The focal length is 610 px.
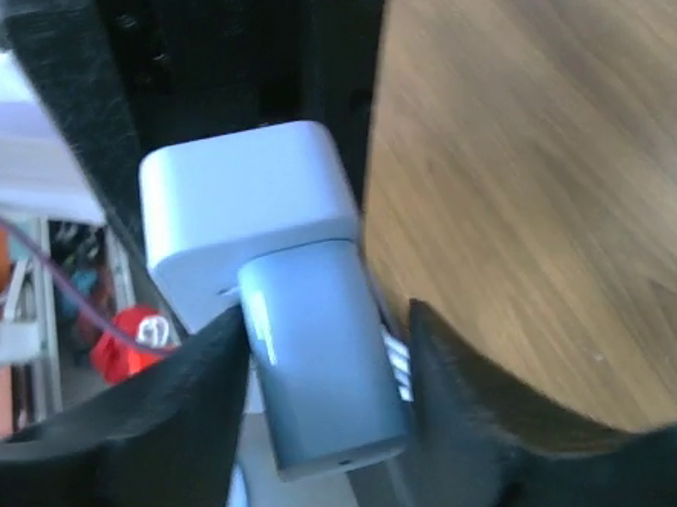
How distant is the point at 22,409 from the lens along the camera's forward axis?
1.785 metres

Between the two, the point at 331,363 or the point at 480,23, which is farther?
the point at 480,23

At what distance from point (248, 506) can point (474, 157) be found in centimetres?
54.8

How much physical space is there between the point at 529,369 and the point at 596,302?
2.41 inches

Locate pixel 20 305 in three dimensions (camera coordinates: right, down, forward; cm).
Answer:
(-107.9, 17.6, 207.0)

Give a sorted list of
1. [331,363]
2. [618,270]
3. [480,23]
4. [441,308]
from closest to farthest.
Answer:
[331,363], [618,270], [480,23], [441,308]

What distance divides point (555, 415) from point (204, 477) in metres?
0.062

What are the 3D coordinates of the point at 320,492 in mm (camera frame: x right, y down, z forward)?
(-16, 219, 562)

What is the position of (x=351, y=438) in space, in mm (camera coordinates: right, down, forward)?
(2, 34, 114)

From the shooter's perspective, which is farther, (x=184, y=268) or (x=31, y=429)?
(x=184, y=268)

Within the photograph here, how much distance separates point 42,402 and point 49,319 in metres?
0.282

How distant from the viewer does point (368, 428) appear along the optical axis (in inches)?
4.49

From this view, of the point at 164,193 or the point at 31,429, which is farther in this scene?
the point at 164,193

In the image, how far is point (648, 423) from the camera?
0.891 ft

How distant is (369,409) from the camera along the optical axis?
115mm

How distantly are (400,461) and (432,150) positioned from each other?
0.226 metres

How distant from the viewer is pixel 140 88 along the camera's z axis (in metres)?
0.159

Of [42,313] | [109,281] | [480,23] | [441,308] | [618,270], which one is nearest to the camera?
[618,270]

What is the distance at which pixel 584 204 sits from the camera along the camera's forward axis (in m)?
0.295

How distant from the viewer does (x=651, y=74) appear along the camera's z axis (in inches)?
10.20

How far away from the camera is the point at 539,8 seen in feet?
1.022

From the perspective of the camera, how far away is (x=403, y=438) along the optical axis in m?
0.117

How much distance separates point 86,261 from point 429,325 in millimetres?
2391
